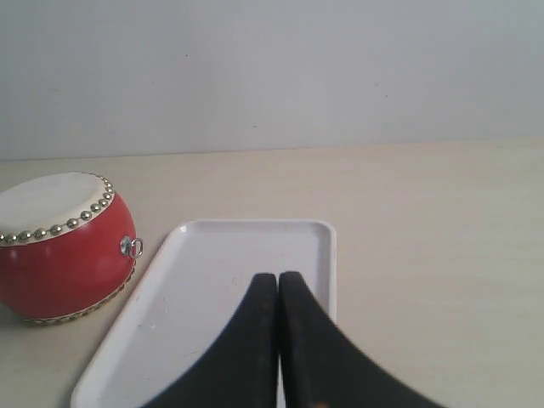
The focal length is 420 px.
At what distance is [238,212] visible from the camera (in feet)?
1.736

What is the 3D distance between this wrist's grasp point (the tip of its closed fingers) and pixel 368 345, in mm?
250

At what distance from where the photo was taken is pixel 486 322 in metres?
0.351

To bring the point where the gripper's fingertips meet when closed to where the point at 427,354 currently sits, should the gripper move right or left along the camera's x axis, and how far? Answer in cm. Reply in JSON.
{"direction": "right", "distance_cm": 11.9}

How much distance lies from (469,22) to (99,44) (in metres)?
0.511

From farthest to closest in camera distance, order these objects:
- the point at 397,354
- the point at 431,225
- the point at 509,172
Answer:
the point at 509,172, the point at 431,225, the point at 397,354

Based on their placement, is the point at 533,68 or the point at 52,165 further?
the point at 52,165

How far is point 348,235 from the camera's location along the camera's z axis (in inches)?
18.37

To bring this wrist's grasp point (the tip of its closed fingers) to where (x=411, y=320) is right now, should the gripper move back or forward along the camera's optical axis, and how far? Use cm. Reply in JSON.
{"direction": "forward", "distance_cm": 23.8}

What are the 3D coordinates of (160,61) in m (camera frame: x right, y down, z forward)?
(-0.162, -0.179, 0.618)

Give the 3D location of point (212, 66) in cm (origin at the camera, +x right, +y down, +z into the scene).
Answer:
(-8.6, -17.2, 61.7)

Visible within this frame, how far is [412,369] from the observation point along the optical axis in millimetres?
317

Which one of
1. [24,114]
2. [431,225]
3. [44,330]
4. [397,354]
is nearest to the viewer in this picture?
[397,354]

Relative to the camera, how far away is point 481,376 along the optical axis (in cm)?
30.9

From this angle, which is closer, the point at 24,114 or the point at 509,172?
the point at 509,172

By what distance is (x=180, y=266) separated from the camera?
0.442 m

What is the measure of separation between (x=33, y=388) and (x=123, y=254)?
127mm

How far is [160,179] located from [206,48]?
0.203 m

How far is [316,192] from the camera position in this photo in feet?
1.823

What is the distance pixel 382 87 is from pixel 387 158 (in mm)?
104

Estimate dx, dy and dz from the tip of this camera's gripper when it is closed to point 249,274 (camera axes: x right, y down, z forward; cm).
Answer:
(-2.3, 5.8, 30.3)

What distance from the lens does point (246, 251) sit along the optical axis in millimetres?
455

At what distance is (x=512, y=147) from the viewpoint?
2.072ft

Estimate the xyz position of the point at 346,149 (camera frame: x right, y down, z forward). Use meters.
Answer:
(0.120, -0.055, 0.666)

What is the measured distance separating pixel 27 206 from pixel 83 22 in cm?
32.8

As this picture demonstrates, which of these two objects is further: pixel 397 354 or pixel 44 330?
pixel 44 330

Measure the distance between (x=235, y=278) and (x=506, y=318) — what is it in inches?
9.52
